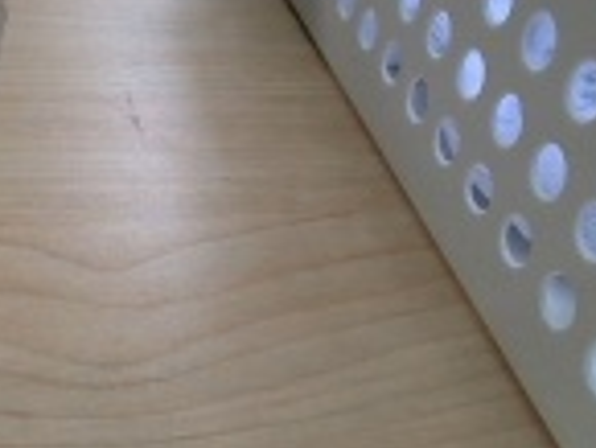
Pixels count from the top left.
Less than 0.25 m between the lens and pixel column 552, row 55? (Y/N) Y
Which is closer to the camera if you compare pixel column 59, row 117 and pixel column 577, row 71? pixel column 577, row 71
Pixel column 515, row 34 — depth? around 0.17 m
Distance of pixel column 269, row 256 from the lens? around 0.19 m
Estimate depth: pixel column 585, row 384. around 0.15 m
